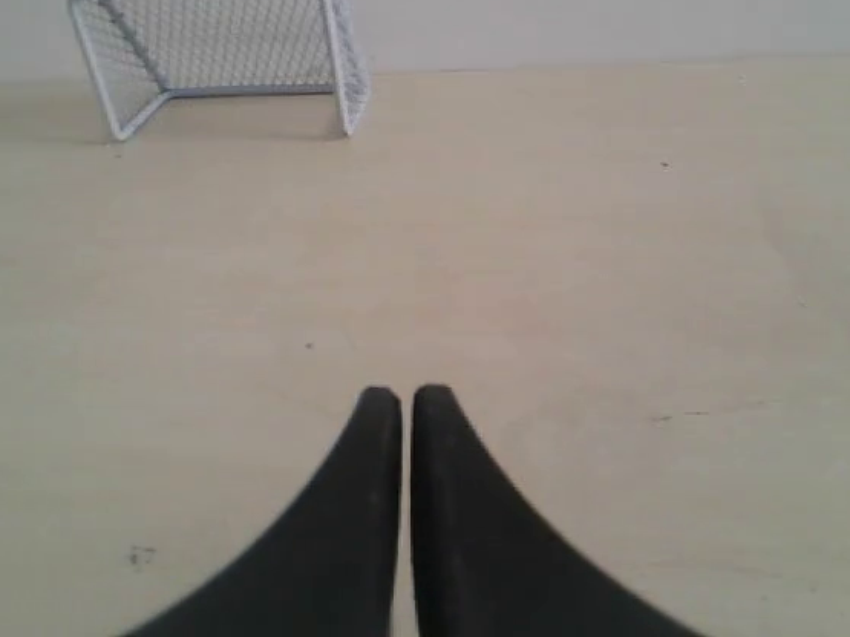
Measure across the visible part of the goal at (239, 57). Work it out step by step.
Actual size ≈ 21.2 cm
Endpoints: (86, 65), (358, 51)
Apparent size = sqrt((358 - 86)^2 + (65 - 51)^2) = 272 px
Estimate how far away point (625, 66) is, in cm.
65.6
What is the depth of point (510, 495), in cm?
8.5
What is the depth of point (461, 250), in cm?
45.6
